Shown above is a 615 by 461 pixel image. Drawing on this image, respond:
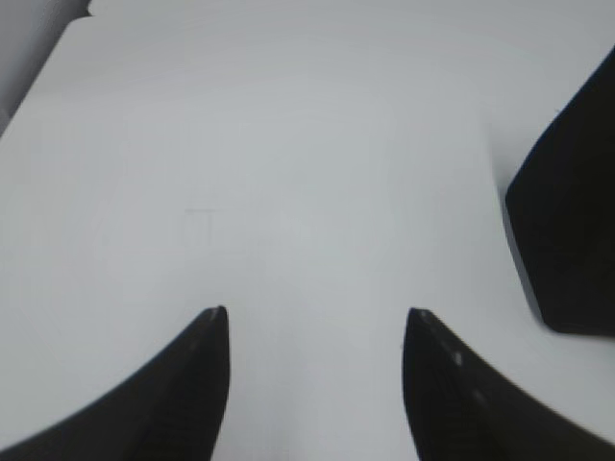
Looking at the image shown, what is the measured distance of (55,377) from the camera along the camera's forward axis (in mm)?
253

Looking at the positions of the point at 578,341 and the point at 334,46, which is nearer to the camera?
the point at 578,341

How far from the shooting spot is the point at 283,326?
0.27 meters

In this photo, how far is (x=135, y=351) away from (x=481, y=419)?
0.23m

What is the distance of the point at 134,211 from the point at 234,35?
0.22m

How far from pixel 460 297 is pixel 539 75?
244mm

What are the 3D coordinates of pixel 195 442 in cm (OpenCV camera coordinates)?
(-2.1, 4.3, 9.0)

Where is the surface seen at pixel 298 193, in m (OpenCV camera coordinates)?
(-0.007, -0.015, 0.334)

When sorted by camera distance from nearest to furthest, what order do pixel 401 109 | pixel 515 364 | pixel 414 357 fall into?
pixel 414 357
pixel 515 364
pixel 401 109

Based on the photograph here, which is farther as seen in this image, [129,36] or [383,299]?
[129,36]

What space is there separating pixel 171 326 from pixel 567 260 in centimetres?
22.1

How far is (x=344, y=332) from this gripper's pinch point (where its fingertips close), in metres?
0.16

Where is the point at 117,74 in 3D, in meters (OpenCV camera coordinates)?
(-0.164, -0.122, 0.413)

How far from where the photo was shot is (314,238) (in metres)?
0.31

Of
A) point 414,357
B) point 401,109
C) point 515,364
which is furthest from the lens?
point 401,109

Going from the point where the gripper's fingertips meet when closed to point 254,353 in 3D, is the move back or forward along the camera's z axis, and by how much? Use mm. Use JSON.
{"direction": "forward", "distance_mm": 144}

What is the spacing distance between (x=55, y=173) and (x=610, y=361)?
1.223ft

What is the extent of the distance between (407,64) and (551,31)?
6.13 inches

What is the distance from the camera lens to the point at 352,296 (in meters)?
0.29

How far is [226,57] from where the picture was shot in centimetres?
43.2

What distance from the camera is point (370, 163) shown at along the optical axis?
353mm

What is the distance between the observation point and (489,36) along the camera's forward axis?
459mm

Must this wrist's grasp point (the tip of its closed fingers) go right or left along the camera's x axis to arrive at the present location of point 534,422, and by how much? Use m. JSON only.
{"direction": "right", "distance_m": 0.032}

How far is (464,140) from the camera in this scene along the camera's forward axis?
36.9 centimetres

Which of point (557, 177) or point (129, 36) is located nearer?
point (557, 177)

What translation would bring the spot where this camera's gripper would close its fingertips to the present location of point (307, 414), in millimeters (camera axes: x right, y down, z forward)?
(-2, 71, 125)

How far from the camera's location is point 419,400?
4.14 inches
